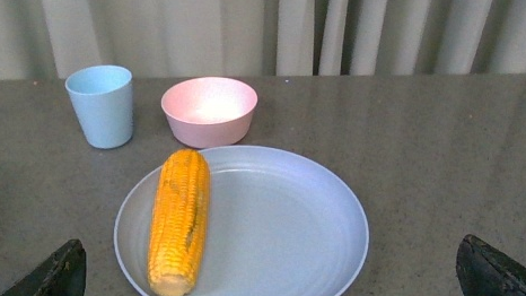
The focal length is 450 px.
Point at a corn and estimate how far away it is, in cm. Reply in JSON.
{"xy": [178, 228], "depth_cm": 36.7}
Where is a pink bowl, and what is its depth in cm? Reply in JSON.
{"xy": [208, 110], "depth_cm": 60.2}
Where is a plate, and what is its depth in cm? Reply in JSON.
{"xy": [286, 244], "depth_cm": 40.6}
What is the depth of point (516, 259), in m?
0.397
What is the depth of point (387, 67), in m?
0.728
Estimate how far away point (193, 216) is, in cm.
38.2
